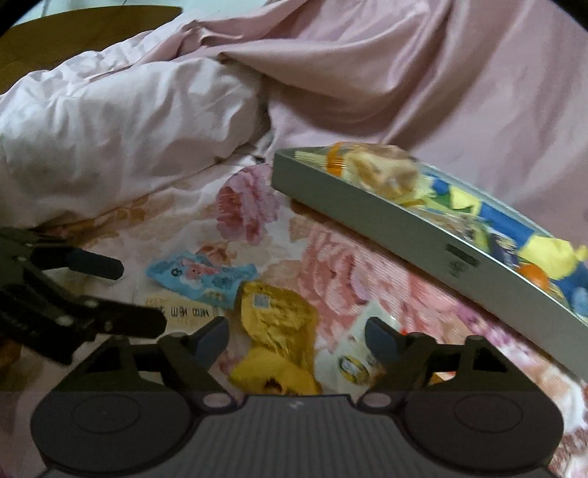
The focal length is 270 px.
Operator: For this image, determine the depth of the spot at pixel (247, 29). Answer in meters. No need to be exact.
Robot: 0.34 meters
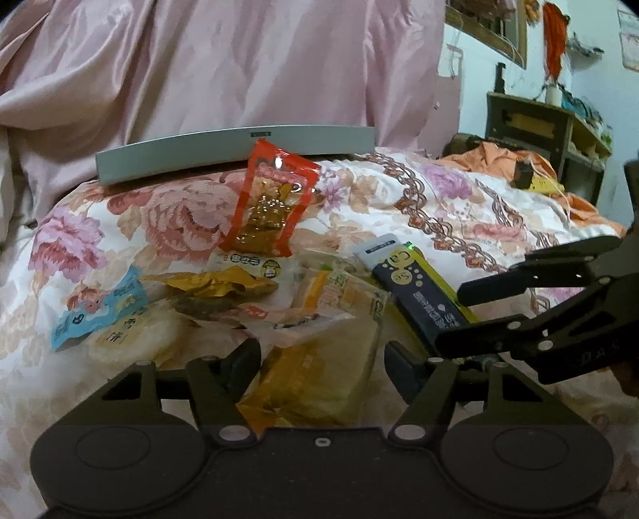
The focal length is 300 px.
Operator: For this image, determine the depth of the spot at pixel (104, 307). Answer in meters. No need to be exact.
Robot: 0.17 meters
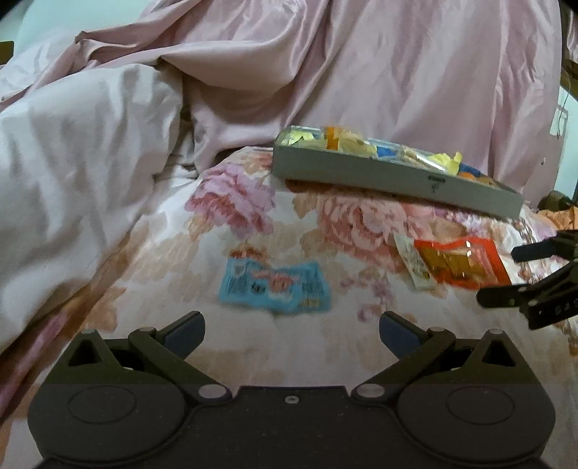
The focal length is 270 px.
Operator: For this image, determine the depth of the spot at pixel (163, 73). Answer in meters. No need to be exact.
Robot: 0.25 meters
